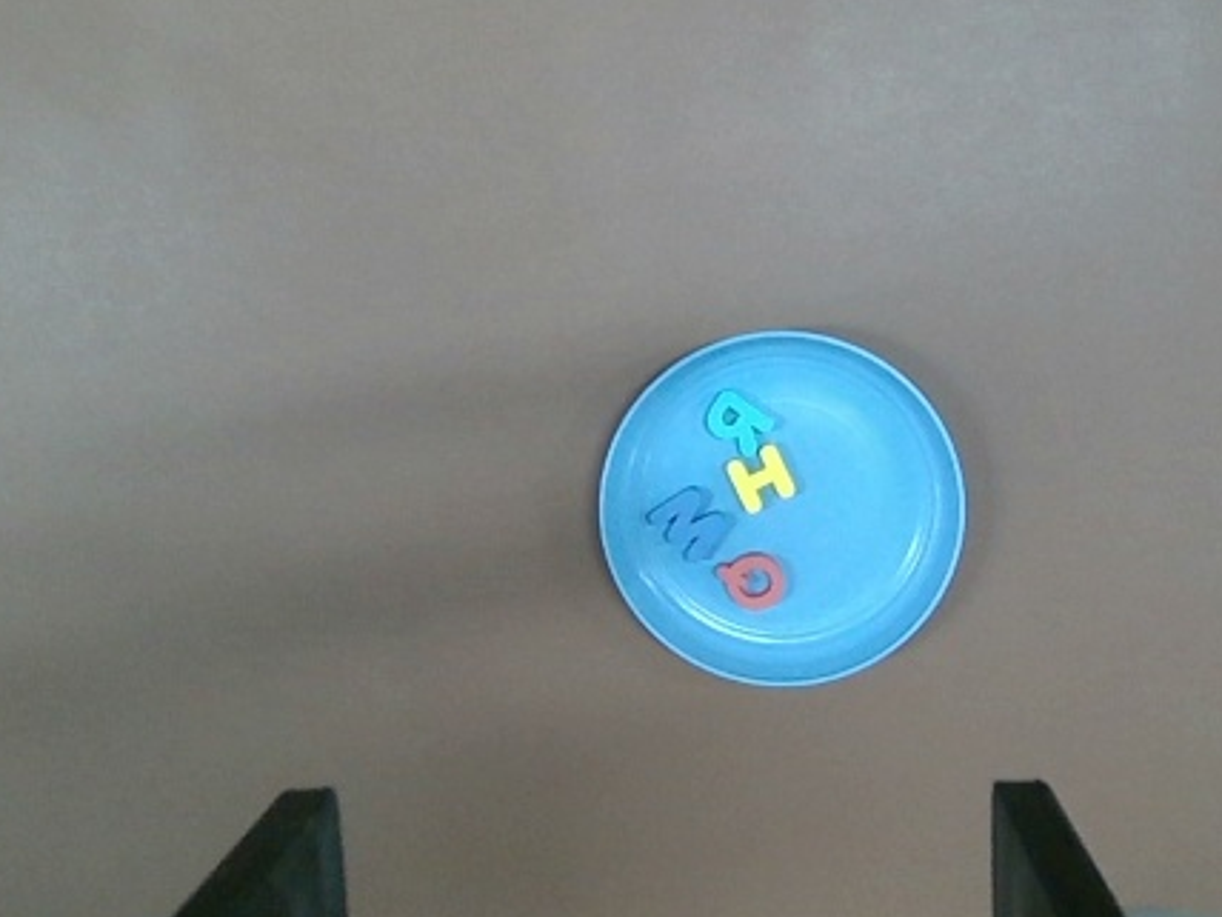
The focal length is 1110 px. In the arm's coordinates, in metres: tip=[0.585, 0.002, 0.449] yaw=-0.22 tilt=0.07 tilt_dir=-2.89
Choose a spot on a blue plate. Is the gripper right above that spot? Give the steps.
Blue plate: pixel (783, 484)
Spot straight below the gripper: (766, 384)
Error right in the picture ≈ 0.008 m
Error up in the picture ≈ -0.056 m
Picture right, in the arm's axes = (cos(yaw), sin(yaw)) = (cos(-0.22), sin(-0.22)) = (0.976, -0.218)
Picture up, in the arm's axes = (-sin(yaw), cos(yaw)) = (0.218, 0.976)
Move = error right × picture right + error up × picture up = 0.008 × (0.976, -0.218) + (-0.056) × (0.218, 0.976) = (-0.004, -0.056) m
Goal = tip + move = (0.585, 0.002) + (-0.004, -0.056) = (0.581, -0.054) m
Length of the move = √((-0.004)² + (-0.056)²) = 0.056 m
Lined up (within 0.02 m)? 0.056 ≥ 0.02, so no
